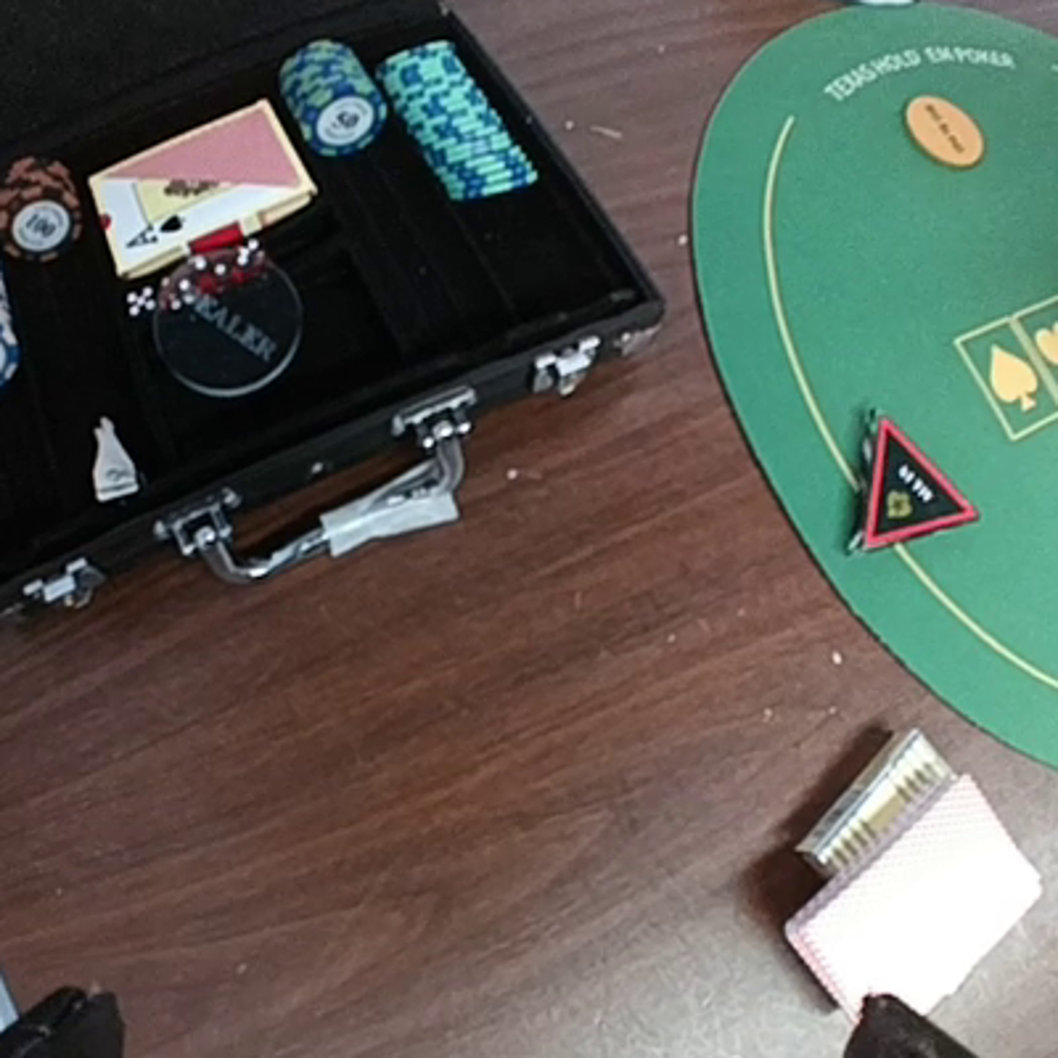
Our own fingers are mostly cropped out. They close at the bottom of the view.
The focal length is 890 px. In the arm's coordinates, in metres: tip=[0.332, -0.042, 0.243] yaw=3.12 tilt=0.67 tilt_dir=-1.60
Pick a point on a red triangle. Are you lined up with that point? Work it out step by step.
Red triangle: pixel (953, 514)
Spot straight below the gripper: (470, 888)
Gap right in the image ≈ 0.207 m
Gap up in the image ≈ 0.148 m
Image right, in the arm's axes = (cos(yaw), sin(yaw)) = (cos(3.12), sin(3.12)) = (-1.000, 0.022)
Image up, in the arm's axes = (-sin(yaw), cos(yaw)) = (-0.022, -1.000)
Move = gap right × image right + gap up × image up = 0.207 × (-1.000, 0.022) + 0.148 × (-0.022, -1.000) = (-0.210, -0.143) m
New position = tip + move = (0.332, -0.042) + (-0.210, -0.143) = (0.122, -0.185) m
Length of the move = √((-0.210)² + (-0.143)²) = 0.254 m
Lined up (within 0.02 m)? 0.254 ≥ 0.02, so no
